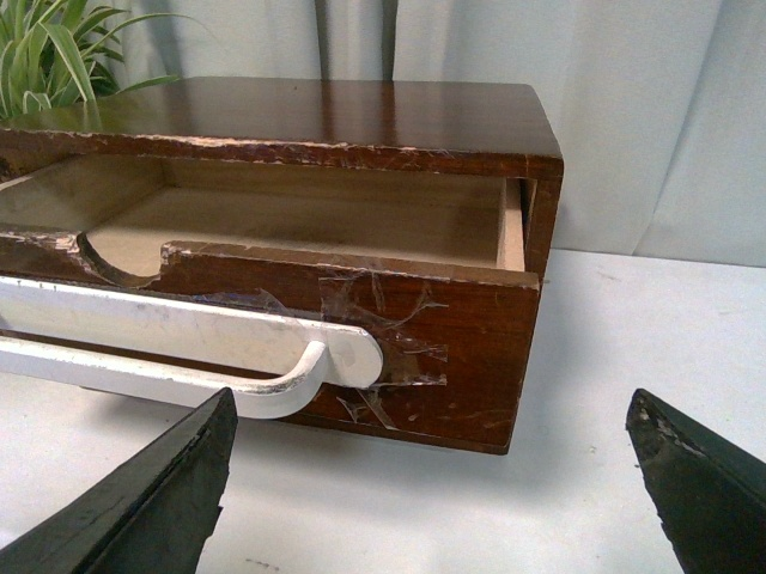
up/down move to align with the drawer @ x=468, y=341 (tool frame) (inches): down: 1.2
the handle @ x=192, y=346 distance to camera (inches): 7.8
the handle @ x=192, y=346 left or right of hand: left
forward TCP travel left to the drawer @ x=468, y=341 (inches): 2.5
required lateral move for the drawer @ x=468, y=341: right
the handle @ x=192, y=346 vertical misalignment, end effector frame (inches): down: 1.9
